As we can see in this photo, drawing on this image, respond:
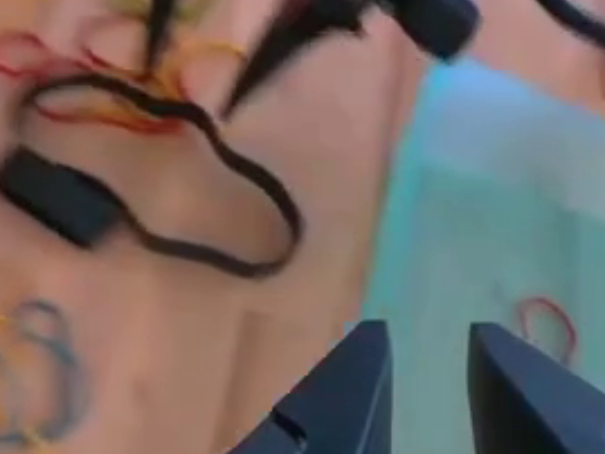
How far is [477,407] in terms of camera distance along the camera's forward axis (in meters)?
0.10

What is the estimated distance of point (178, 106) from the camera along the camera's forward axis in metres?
0.38

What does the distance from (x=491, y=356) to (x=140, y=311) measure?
25.5 cm

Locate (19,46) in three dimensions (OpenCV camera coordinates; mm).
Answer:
(-137, -89, 375)

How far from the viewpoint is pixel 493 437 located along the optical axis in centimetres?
9.1

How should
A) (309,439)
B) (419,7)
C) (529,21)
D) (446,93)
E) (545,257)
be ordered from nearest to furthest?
(309,439) < (419,7) < (545,257) < (446,93) < (529,21)

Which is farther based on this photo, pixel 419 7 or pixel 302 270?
pixel 302 270

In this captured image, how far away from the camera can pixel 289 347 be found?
0.34 m

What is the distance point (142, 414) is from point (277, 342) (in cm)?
6.6

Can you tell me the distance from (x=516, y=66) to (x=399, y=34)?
80 millimetres

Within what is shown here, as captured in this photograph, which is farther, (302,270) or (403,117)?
(403,117)

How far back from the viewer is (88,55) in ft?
1.25

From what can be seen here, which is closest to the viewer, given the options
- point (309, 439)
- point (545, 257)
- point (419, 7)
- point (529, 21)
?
point (309, 439)

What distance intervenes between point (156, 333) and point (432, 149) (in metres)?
0.19

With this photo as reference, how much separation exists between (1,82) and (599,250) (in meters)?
0.33

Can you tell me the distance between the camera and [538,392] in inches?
3.12

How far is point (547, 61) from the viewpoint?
470 mm

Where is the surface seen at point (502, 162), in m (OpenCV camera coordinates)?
(0.117, -0.037, 0.418)

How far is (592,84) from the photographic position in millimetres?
473

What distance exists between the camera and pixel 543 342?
14.61 inches

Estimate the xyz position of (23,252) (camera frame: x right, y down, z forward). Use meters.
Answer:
(-0.119, 0.011, 0.328)

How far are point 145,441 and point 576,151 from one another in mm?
300

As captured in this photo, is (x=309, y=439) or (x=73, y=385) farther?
(x=73, y=385)
